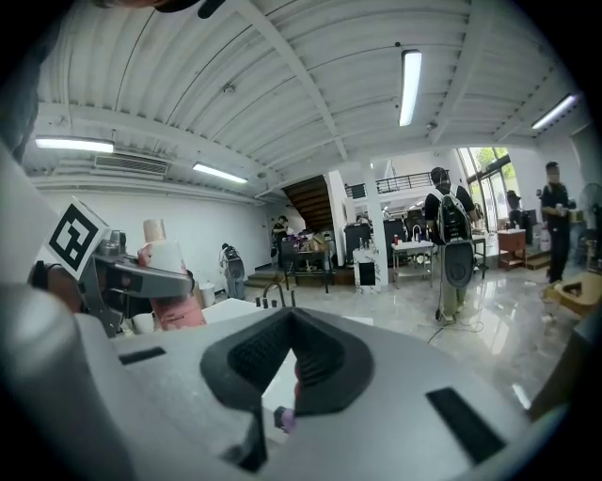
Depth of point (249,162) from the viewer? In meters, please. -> 2.63 metres.
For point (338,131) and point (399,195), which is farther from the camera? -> Point (399,195).
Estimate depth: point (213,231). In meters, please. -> 3.49 metres.
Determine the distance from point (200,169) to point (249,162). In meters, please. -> 1.02 metres.
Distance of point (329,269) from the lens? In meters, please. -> 3.24 metres.
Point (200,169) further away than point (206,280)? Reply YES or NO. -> NO.
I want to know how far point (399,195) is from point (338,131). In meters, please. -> 6.93 metres.
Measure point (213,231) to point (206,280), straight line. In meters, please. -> 1.29 metres.
